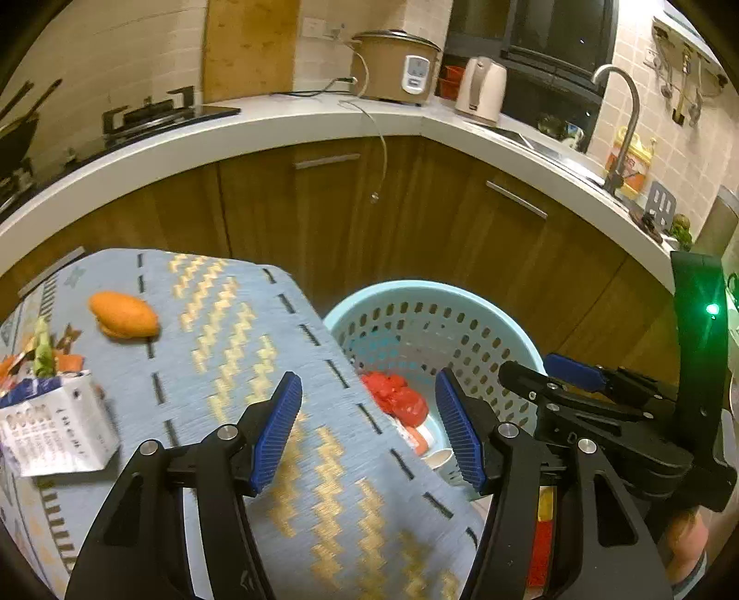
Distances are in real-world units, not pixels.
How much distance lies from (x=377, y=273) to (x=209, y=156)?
60.1cm

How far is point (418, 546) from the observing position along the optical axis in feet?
0.397

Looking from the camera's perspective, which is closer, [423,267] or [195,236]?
[195,236]

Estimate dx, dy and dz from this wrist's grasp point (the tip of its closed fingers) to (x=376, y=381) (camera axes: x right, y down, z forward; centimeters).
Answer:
(1.1, 8.1, 29.5)

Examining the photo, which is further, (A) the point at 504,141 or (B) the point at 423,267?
(B) the point at 423,267

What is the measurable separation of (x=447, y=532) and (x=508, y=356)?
0.257 metres

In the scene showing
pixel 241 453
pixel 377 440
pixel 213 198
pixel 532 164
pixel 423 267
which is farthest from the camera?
pixel 423 267

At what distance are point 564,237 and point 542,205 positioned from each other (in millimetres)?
73

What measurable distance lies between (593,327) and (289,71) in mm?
1138

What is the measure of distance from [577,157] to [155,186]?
3.783 ft

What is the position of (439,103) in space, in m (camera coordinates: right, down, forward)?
(0.291, -0.838, 0.929)

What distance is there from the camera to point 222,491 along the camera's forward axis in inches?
1.97

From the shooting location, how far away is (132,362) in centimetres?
15.9

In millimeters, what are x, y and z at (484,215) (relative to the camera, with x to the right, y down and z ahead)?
(249, -195, 557)

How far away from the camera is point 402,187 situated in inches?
25.94

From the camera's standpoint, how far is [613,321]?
41.1 cm

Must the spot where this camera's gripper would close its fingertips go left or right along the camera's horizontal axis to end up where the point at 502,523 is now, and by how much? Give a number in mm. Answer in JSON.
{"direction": "right", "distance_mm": 27}

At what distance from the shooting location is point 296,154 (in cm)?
41.1

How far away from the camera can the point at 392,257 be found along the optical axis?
2.729ft

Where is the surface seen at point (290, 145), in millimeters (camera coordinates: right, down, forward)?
(-126, -259, 392)

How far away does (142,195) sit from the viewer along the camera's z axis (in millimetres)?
268

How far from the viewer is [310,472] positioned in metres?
0.140

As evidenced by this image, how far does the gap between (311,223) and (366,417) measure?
0.446 metres

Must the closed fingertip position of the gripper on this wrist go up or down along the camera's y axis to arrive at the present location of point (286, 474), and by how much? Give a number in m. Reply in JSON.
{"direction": "down", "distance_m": 0.062}

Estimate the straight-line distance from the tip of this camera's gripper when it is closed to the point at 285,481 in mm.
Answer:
80

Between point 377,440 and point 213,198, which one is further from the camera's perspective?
point 213,198

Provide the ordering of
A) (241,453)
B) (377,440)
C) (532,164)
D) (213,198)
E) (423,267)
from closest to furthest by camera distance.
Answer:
(241,453), (377,440), (213,198), (532,164), (423,267)
